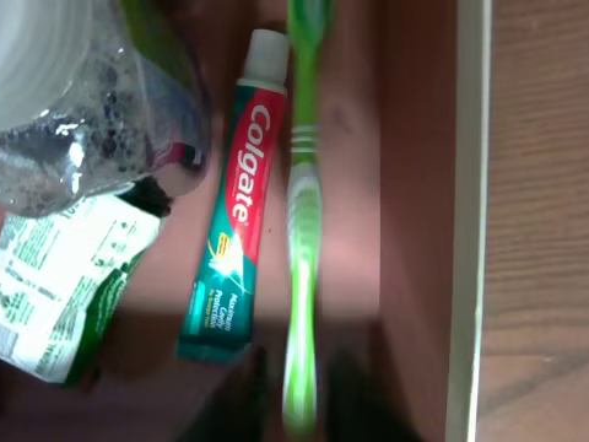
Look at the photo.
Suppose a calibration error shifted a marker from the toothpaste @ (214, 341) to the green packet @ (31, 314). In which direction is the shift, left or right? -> Left.
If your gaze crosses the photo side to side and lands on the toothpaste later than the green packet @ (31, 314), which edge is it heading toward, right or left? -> Right.
